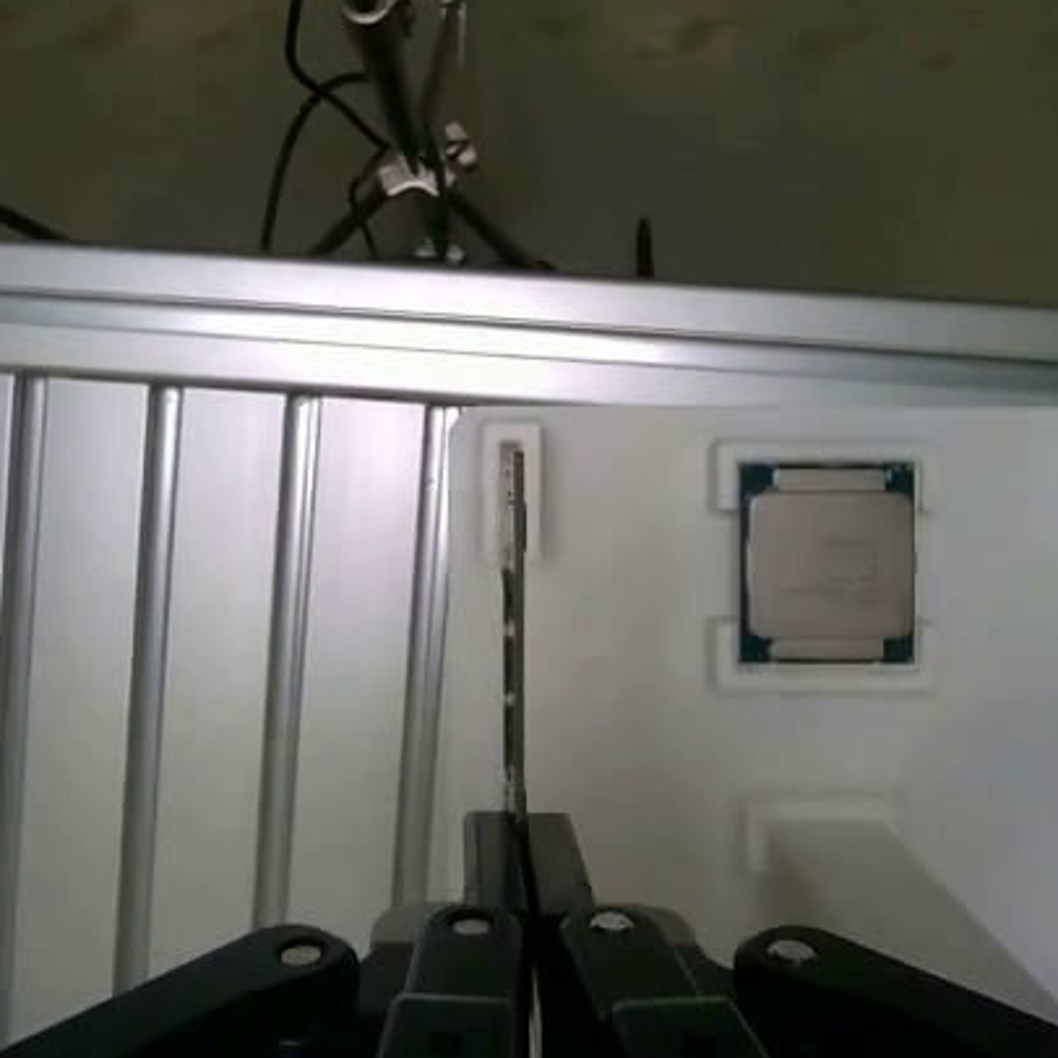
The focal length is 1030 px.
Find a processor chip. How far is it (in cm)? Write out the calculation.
Location: (824, 527)
Edge pixels: (827, 465), (827, 660)
Size in pixels = 660 - 465 = 195 px
Physical size: about 5.1 cm
Depth = focal length * physical size / size in pixels = 1030 * 5.1 / 195 = 26.9 cm
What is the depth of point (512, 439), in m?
0.261
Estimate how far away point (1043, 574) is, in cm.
27.4
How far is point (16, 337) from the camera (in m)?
0.293
